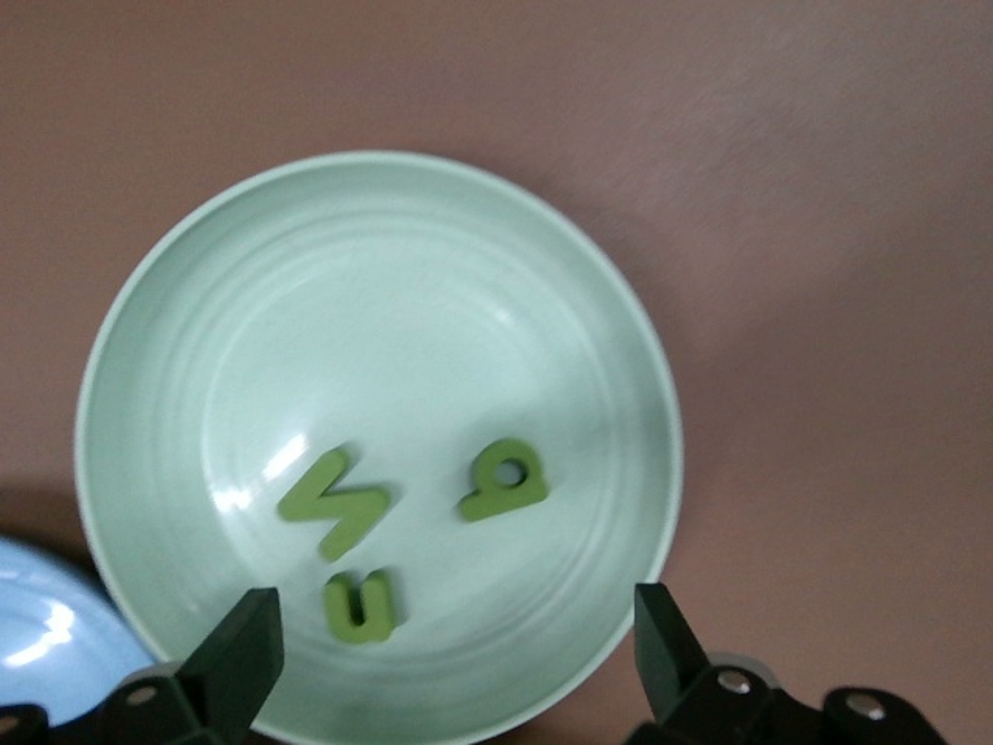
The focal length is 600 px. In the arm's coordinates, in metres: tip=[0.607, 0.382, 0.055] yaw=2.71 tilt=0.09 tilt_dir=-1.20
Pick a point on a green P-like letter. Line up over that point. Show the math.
Green P-like letter: pixel (508, 480)
Where the gripper would land: (478, 533)
Offset right in the image ≈ 0.012 m
Offset up in the image ≈ 0.020 m
Image right, in the arm's axes = (cos(yaw), sin(yaw)) = (cos(2.71), sin(2.71)) = (-0.908, 0.418)
Image up, in the arm's axes = (-sin(yaw), cos(yaw)) = (-0.418, -0.908)
Move = offset right × image right + offset up × image up = 0.012 × (-0.908, 0.418) + 0.020 × (-0.418, -0.908) = (-0.019, -0.013) m
New position = tip + move = (0.607, 0.382) + (-0.019, -0.013) = (0.588, 0.369) m
Length of the move = √((-0.019)² + (-0.013)²) = 0.023 m
Lined up before the move (within 0.02 m)? 0.023 ≥ 0.02, so no
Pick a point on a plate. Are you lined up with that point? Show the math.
Plate: pixel (360, 322)
Where the gripper would land: (478, 533)
Offset right in the image ≈ -0.040 m
Offset up in the image ≈ 0.076 m
Image right, in the arm's axes = (cos(yaw), sin(yaw)) = (cos(2.71), sin(2.71)) = (-0.908, 0.418)
Image up, in the arm's axes = (-sin(yaw), cos(yaw)) = (-0.418, -0.908)
Move = offset right × image right + offset up × image up = -0.040 × (-0.908, 0.418) + 0.076 × (-0.418, -0.908) = (0.005, -0.086) m
New position = tip + move = (0.607, 0.382) + (0.005, -0.086) = (0.612, 0.296) m
Length of the move = √(0.005² + (-0.086)²) = 0.086 m
Lined up (within 0.02 m)? 0.086 ≥ 0.02, so no
